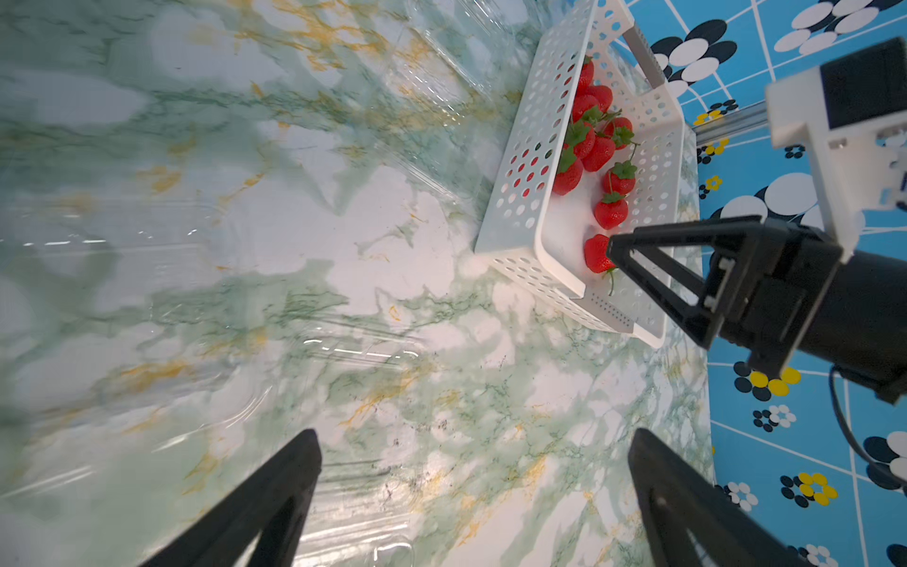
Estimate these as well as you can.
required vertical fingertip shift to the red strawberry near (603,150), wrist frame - 3.3 centimeters up
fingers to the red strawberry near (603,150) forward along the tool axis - 33.0 centimeters
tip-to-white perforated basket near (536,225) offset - 4.7 centimeters right, 1.3 centimeters up, 14.6 centimeters forward
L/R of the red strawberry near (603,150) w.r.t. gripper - right
